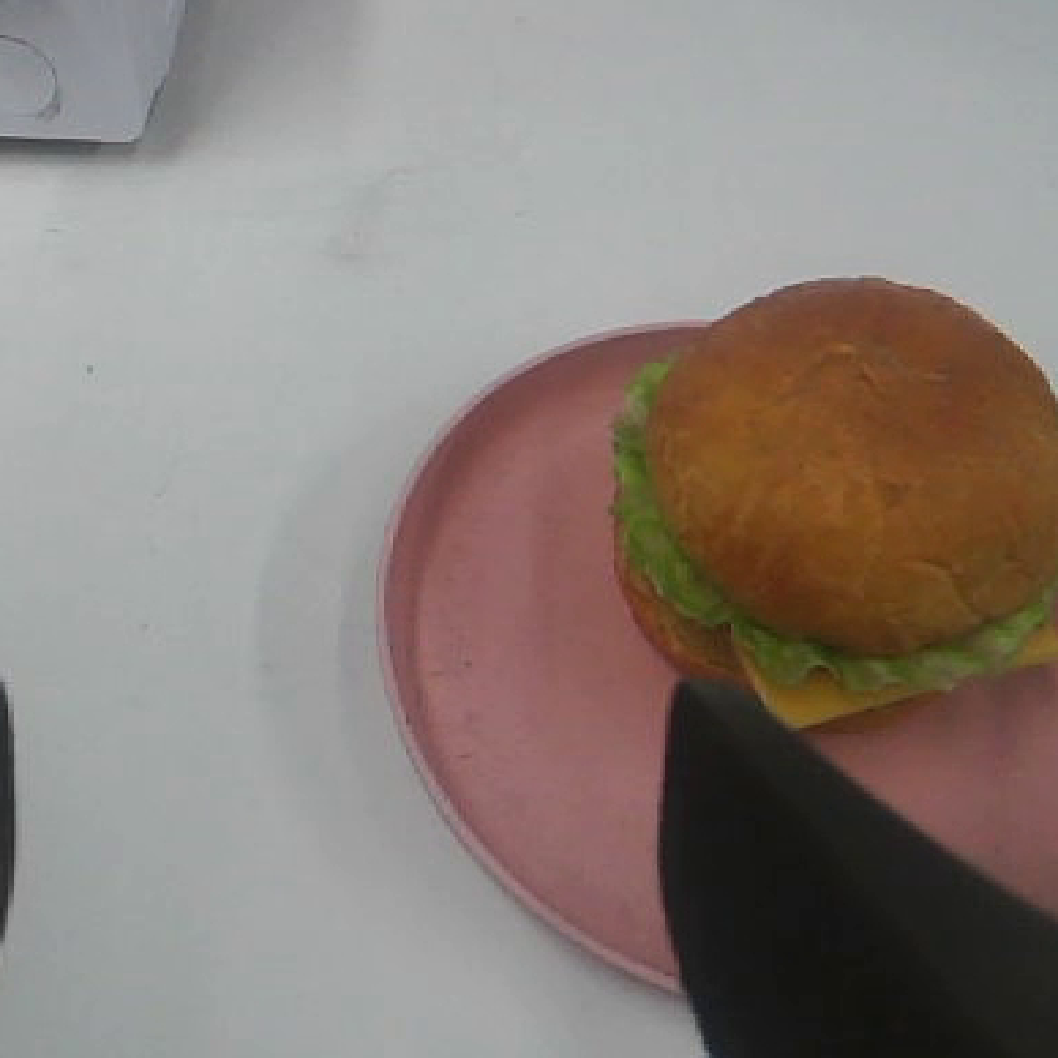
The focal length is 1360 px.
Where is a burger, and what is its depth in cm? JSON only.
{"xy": [846, 500], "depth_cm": 30.3}
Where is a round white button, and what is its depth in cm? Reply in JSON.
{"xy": [9, 77], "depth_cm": 50.1}
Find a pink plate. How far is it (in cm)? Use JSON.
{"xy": [524, 677], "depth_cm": 37.5}
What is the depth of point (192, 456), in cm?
43.8
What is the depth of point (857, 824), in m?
0.093
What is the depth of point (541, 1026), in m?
0.325
